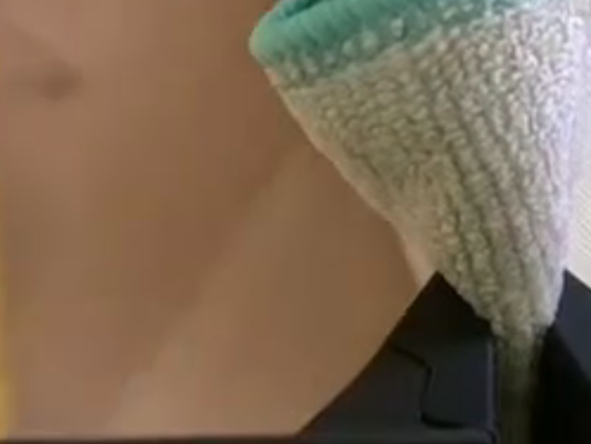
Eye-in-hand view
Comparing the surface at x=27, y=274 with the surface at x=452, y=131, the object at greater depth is the surface at x=27, y=274.
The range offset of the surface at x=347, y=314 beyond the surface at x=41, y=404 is 3.1 cm.
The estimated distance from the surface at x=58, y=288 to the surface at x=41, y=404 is 2.3 cm.
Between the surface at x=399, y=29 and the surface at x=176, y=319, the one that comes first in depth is the surface at x=399, y=29.
